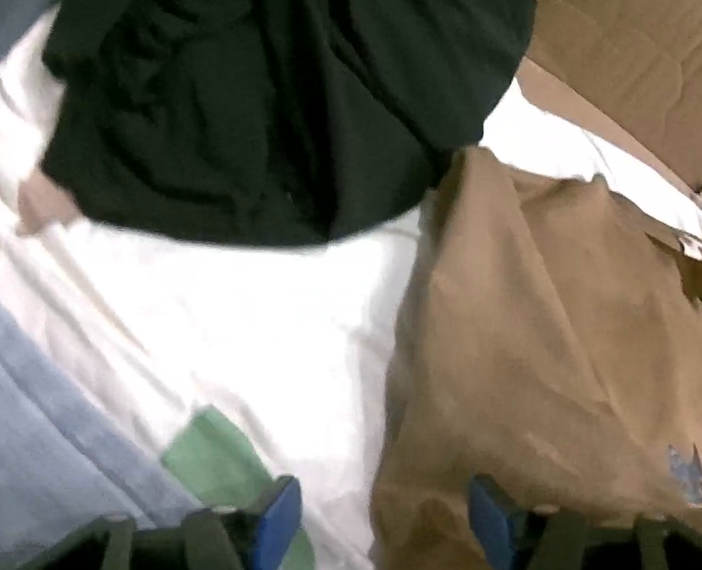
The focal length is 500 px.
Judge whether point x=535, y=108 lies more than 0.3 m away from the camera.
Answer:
Yes
